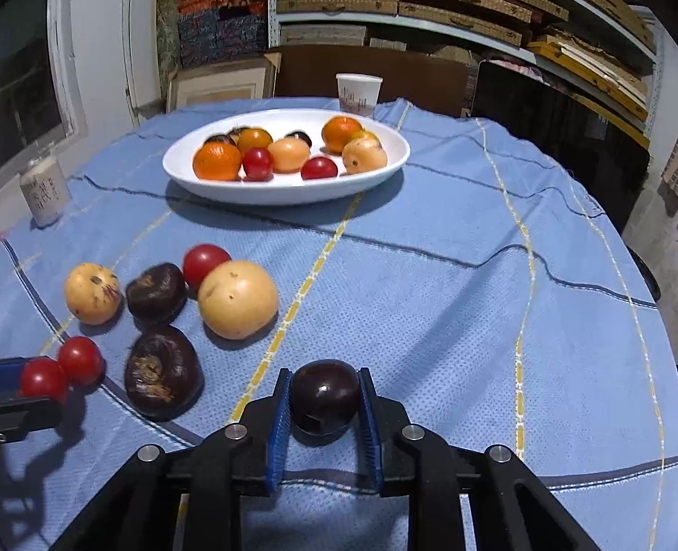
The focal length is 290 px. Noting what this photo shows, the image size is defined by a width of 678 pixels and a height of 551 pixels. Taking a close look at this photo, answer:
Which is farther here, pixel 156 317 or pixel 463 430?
pixel 156 317

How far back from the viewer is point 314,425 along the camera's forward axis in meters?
0.10

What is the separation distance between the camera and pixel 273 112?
359mm

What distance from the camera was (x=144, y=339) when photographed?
0.12 m

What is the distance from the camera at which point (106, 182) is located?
0.966 feet

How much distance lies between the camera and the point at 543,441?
0.11 m

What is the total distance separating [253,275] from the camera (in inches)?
5.58

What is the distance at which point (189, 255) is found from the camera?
0.519 ft

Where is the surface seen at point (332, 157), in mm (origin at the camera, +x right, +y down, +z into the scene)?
(-6, -130, 304)

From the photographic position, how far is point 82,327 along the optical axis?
141 millimetres

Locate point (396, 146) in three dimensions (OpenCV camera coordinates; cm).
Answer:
(6.2, -13.8, 28.8)

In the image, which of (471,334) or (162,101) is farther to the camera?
(162,101)

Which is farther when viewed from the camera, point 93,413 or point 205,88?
point 205,88

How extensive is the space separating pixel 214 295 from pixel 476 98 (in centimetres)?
126.1

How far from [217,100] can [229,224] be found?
135.7cm

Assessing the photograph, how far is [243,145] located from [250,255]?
0.15m

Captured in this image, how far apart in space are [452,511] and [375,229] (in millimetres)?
198

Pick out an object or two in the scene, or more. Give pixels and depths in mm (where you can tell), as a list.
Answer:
- white bottle (43, 190)
- dark purple plum (323, 396): 97 mm
